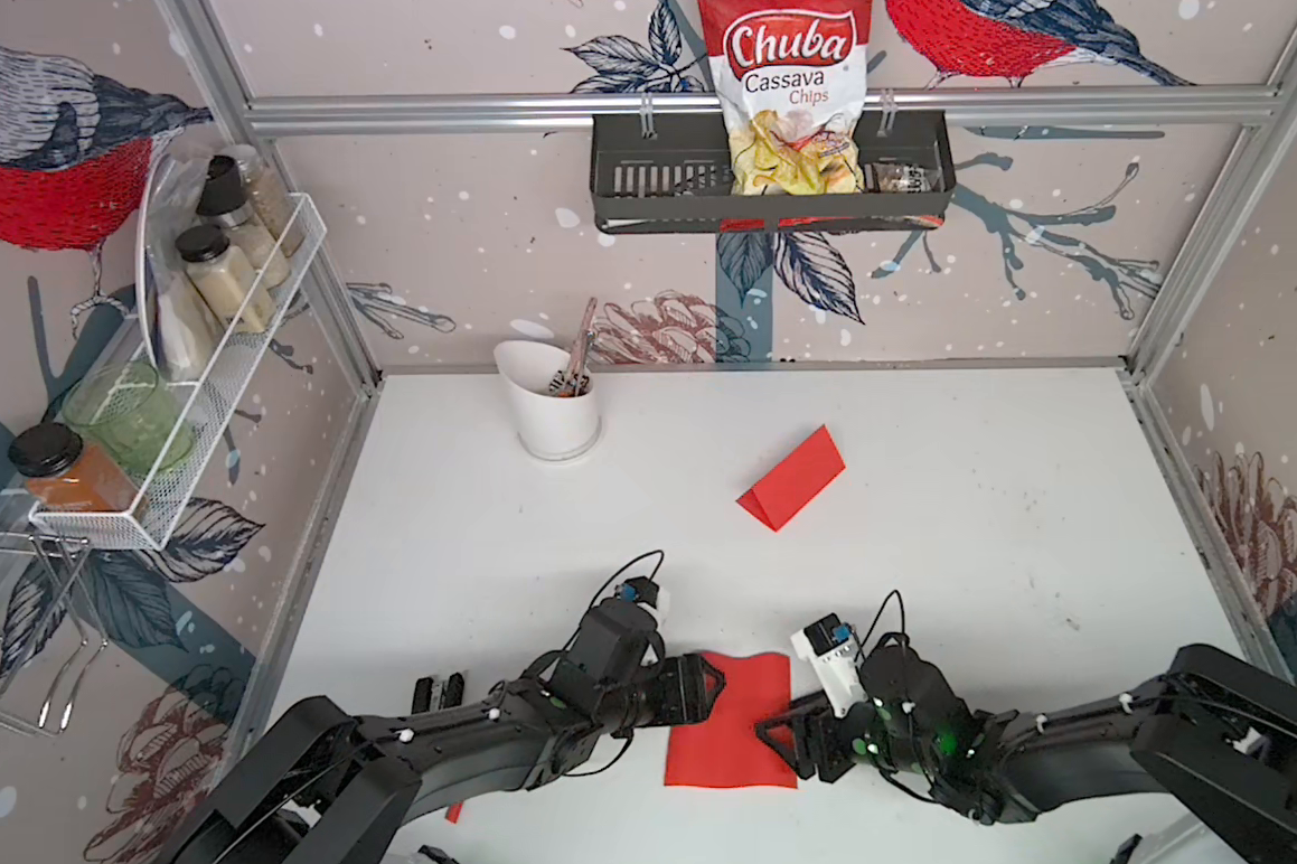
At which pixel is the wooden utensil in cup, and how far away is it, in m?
(574, 381), 1.111 m
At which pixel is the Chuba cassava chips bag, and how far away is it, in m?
(789, 47), 0.815 m
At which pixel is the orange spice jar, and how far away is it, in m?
(66, 470), 0.605 m
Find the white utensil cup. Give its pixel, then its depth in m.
(548, 425), 1.091 m
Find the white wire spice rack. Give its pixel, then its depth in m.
(224, 243), 0.771 m
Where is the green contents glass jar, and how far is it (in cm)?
(138, 425), 67.5 cm
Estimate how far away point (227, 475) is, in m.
0.957
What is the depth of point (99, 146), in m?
0.767
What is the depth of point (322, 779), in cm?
49.2
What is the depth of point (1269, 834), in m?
0.449
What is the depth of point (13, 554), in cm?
61.8
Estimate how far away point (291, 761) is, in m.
0.462
